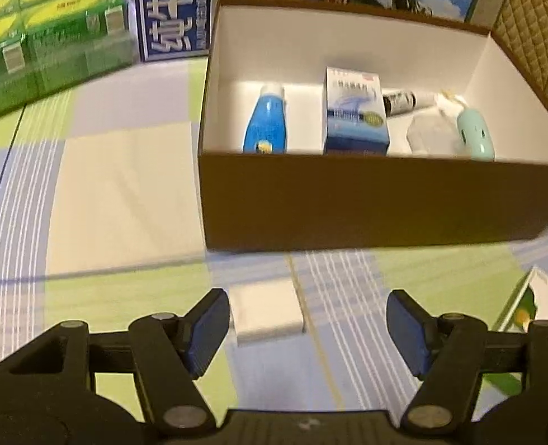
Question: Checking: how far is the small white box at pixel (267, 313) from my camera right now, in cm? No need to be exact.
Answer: It's 30 cm away.

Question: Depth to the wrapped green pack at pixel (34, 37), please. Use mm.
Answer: Somewhere near 386 mm.

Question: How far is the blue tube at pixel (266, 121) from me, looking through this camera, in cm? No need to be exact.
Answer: Roughly 43 cm from the viewpoint.

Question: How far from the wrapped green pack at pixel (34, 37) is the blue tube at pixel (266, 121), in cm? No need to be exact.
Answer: About 29 cm.

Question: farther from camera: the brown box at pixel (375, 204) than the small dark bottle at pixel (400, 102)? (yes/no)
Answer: No

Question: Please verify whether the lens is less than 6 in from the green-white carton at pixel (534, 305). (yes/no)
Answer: No

